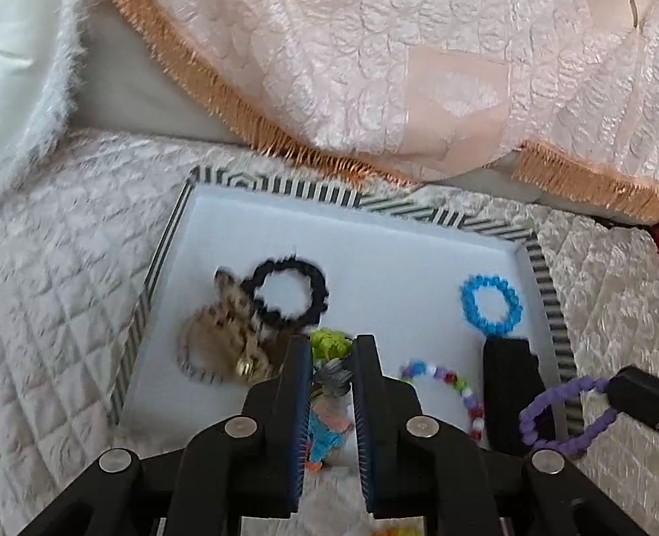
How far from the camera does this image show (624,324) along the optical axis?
366 millimetres

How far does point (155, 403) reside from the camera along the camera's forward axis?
244 mm

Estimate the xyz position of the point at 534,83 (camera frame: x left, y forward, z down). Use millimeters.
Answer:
(-192, 318, -169)

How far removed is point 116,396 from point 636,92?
542 millimetres

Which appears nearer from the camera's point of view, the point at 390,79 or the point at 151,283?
the point at 151,283

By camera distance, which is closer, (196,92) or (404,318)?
(404,318)

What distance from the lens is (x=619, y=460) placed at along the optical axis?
27.1cm

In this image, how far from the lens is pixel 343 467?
245 mm

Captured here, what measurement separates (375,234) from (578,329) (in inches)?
9.01

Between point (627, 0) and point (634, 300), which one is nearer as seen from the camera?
point (627, 0)

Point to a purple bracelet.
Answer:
(572, 412)

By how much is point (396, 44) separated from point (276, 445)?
0.351 metres

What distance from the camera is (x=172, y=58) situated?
1.132ft

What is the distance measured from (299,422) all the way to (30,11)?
0.369 metres

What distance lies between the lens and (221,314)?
0.266 metres

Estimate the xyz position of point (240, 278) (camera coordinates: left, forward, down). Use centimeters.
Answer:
(6.9, 31.3, 0.9)

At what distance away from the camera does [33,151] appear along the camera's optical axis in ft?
0.919

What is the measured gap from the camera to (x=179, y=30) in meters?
0.322
